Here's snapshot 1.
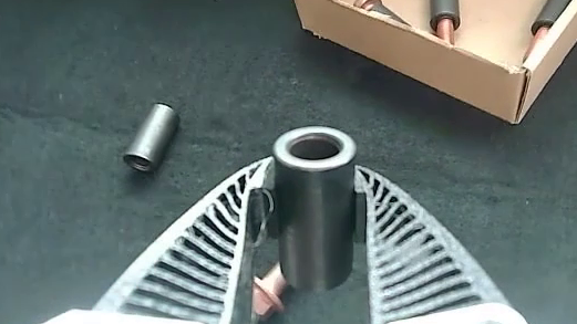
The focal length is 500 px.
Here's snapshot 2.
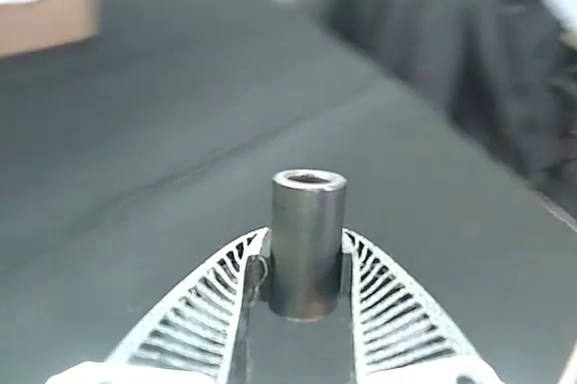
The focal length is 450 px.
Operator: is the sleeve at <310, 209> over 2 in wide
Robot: Nope
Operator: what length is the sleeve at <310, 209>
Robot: Around 1.6 in
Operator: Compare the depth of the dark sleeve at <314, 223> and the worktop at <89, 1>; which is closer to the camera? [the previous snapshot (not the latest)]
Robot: The dark sleeve
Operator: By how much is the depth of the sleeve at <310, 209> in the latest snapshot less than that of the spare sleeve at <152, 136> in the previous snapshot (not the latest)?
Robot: 7.0 in
